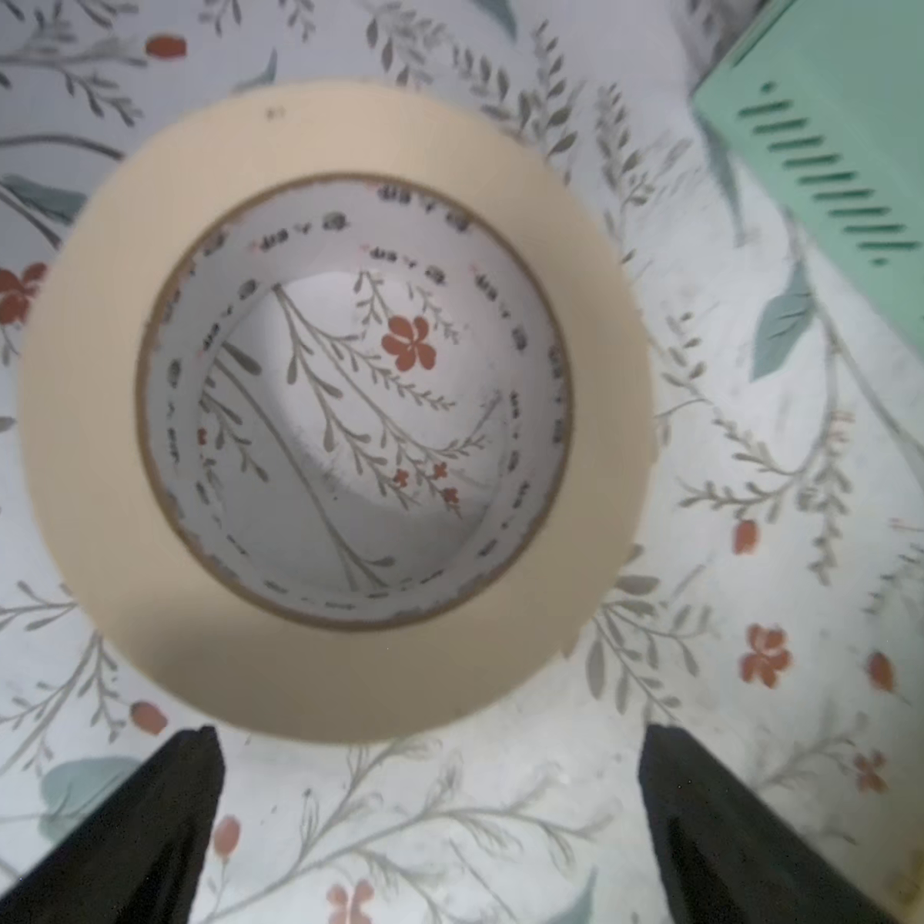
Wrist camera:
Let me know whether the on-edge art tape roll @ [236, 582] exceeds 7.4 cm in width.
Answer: yes
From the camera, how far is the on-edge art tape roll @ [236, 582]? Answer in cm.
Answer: approximately 9.0 cm
